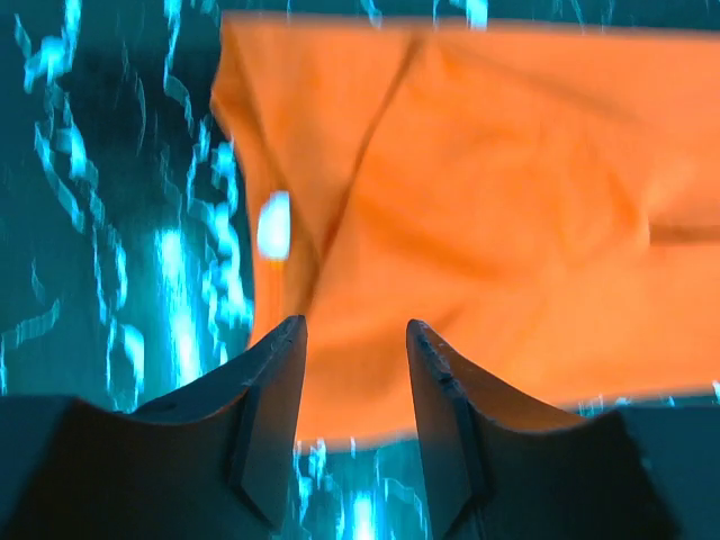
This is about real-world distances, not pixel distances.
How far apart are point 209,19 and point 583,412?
301 millimetres

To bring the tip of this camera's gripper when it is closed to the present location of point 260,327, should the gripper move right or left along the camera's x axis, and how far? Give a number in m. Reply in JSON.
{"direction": "left", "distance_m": 0.051}

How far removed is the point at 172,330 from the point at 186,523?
180 mm

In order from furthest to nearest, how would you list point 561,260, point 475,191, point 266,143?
point 561,260, point 475,191, point 266,143

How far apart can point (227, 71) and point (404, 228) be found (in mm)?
109

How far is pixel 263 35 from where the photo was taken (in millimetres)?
188

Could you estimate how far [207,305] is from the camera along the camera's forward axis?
225mm

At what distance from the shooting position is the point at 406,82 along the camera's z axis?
0.663ft

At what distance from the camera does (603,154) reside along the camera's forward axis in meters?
0.227

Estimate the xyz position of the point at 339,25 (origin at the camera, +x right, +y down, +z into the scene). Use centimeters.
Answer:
(-1.0, -11.3, 19.8)

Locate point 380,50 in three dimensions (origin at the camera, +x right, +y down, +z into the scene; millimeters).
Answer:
(9, -101, 196)

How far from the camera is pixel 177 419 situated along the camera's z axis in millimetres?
65

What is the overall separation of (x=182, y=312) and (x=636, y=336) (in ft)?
0.878

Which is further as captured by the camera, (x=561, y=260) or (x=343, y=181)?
(x=561, y=260)

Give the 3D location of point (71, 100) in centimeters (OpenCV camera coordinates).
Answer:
(-12.8, -7.6, 19.1)

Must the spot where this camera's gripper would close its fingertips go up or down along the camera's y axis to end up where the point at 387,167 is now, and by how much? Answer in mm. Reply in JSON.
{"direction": "up", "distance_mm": 71}

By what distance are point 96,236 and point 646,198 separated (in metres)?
0.287

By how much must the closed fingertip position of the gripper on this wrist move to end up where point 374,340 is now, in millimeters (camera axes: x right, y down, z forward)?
(8, 16, 83)

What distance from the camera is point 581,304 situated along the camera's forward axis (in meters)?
0.254

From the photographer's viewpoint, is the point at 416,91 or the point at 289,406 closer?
the point at 289,406

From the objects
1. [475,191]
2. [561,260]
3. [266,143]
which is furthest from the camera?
[561,260]

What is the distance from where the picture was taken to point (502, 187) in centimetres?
22.5

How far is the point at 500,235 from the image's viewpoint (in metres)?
0.234

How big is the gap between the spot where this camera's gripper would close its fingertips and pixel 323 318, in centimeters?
7.9

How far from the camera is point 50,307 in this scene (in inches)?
8.32

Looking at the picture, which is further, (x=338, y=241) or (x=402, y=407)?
(x=402, y=407)

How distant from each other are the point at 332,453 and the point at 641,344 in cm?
20.4
